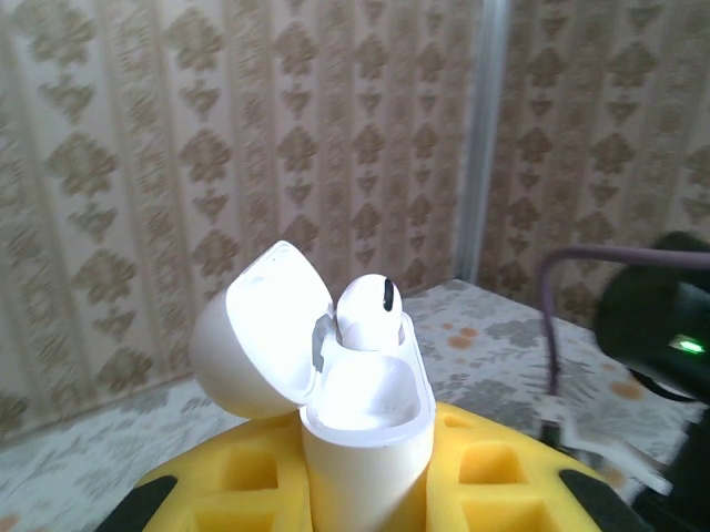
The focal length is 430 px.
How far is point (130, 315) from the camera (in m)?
0.560
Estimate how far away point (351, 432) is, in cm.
6.1
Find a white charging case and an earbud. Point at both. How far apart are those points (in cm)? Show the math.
White charging case: pixel (366, 444), depth ~ 5.8 cm
Earbud: pixel (366, 311), depth ~ 8.8 cm
Difference in the image plane ~ 1.5 cm
Depth difference = 8.8 - 5.8 = 3.0 cm
Total distance = sqrt(difference in the image plane**2 + depth difference**2) = sqrt(1.5**2 + 3.0**2) = 3.4 cm
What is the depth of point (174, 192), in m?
0.553
